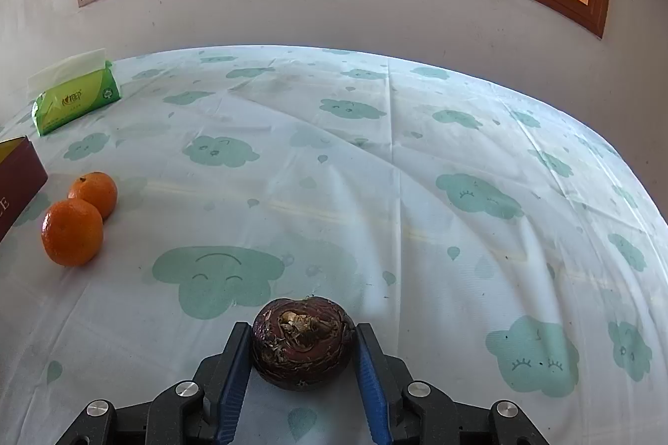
<question>Tell me if the dark brown fruit near (303, 342) would slide into a 8 cm opening without touching the sides.</question>
<answer>Yes</answer>
<question>Which has more distance from the camera: the orange fruit near (71, 234) or the green tissue pack near (76, 86)?</question>
<answer>green tissue pack</answer>
<question>Let me know the depth of the dark brown fruit near (303, 342). I need it in cm.</question>
<answer>10.2</answer>
